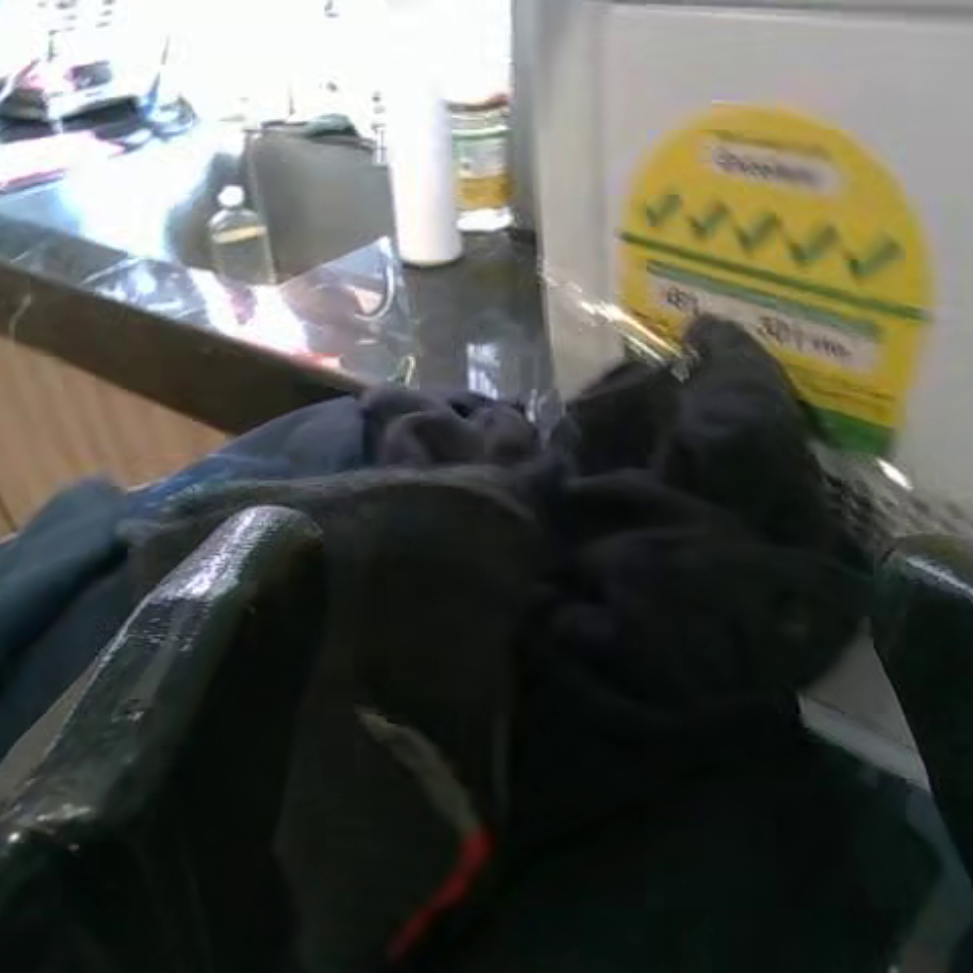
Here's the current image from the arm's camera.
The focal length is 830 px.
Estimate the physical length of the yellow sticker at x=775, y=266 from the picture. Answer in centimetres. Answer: close to 8.3 cm
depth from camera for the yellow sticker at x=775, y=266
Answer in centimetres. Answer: That's 20.1 cm.
